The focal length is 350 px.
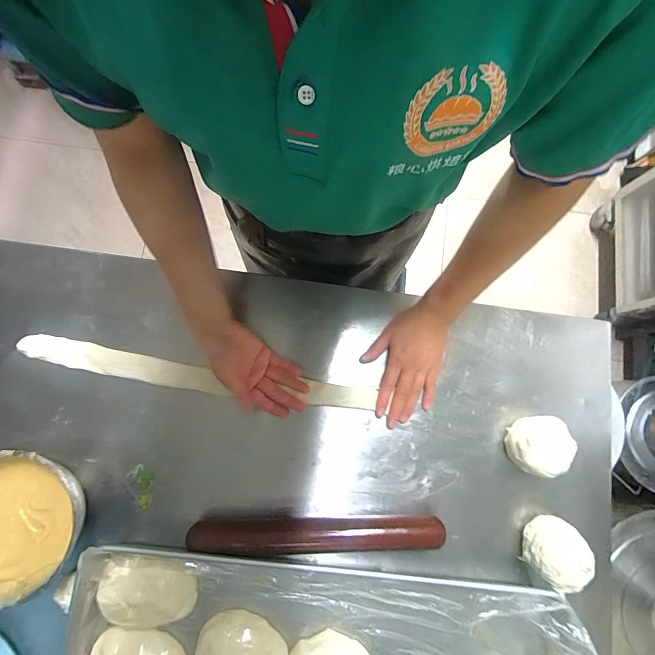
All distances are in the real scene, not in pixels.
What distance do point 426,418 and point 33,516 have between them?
516mm

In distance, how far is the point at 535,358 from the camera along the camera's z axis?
20.71 inches

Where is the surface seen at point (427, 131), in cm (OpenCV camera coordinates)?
(5.5, -10.8, 19.2)

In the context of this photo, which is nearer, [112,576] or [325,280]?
[112,576]

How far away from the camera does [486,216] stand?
39.5cm

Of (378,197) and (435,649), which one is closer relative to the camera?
(378,197)

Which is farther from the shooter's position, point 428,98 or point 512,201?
point 512,201

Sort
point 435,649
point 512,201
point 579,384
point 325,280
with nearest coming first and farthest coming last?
point 512,201 < point 435,649 < point 579,384 < point 325,280

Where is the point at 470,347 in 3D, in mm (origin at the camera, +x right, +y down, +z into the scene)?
(211, 30, 519)

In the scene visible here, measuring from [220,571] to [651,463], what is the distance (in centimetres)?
113.6

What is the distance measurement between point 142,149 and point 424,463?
506 millimetres

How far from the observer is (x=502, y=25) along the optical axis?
15.7 centimetres

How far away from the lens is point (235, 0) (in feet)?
0.546

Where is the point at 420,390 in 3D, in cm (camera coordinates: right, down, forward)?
(13.0, 8.8, 49.0)

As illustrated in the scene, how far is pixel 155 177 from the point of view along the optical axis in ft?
1.184

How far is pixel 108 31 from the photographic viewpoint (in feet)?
0.606

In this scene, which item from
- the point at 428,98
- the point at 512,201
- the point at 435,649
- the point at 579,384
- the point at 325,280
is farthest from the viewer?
the point at 325,280

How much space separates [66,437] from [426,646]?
558 mm

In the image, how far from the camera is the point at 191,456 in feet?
1.607

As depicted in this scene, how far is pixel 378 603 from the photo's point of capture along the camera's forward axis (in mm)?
455

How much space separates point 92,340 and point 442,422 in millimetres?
524

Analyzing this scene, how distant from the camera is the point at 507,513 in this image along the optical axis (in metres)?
0.499

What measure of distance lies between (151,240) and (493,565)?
1.970ft
